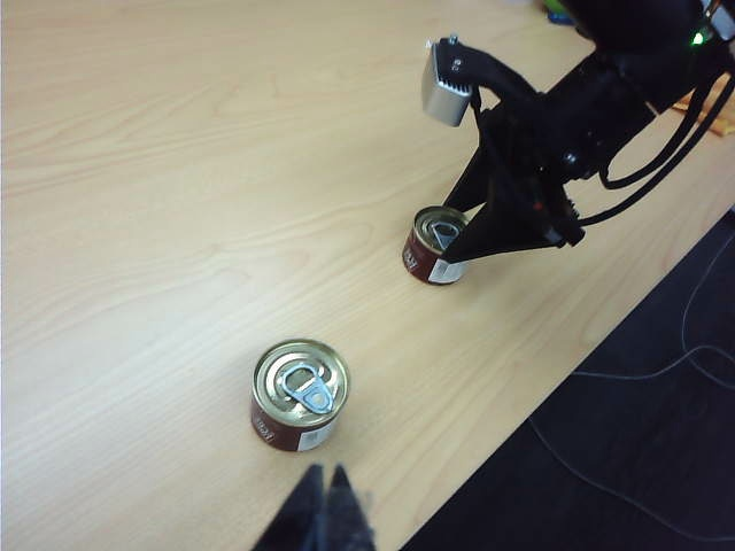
* **point column 632, row 482 / point column 659, row 402 distance (inches):** 11.0
* **point column 461, row 199 / point column 397, row 139 distance (inches):** 6.4
* **point column 46, row 529 / point column 238, row 396 distance (inches):** 4.5
* **farther one between point column 397, row 139 and point column 659, row 402:** point column 659, row 402
